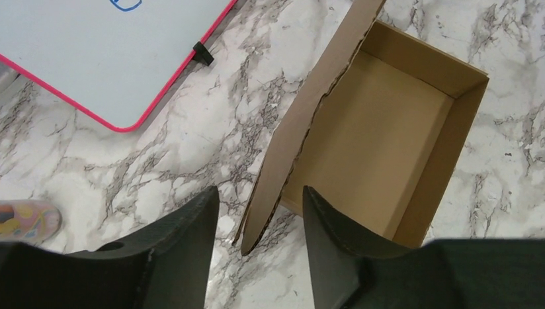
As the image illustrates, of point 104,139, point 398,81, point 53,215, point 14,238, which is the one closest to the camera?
point 14,238

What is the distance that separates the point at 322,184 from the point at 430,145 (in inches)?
6.28

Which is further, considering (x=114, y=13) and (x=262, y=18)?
(x=262, y=18)

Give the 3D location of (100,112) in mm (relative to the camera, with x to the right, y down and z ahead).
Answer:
(-200, -48, 332)

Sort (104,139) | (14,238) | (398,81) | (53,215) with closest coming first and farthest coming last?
(14,238), (53,215), (104,139), (398,81)

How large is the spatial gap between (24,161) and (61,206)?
82mm

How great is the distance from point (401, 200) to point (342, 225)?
1.026ft

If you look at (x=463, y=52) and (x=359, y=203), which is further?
(x=463, y=52)

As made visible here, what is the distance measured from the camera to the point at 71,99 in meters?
0.312

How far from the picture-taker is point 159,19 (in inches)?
13.77

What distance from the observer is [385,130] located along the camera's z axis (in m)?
0.390

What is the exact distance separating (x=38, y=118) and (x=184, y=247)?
42.0 cm

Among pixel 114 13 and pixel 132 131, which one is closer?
pixel 114 13

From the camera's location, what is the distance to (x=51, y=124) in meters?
0.382

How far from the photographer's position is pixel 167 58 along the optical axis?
367 mm

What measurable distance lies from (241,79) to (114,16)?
16.6cm

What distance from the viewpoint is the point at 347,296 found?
61 millimetres

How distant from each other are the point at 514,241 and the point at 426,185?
0.362 m

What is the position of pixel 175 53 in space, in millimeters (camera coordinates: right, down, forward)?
(-126, -131, 372)

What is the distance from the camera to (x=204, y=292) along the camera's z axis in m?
0.113

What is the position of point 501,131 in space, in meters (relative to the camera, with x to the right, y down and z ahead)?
(0.322, -0.033, 0.397)

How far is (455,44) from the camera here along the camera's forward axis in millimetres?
431

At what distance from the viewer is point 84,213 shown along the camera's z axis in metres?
0.354
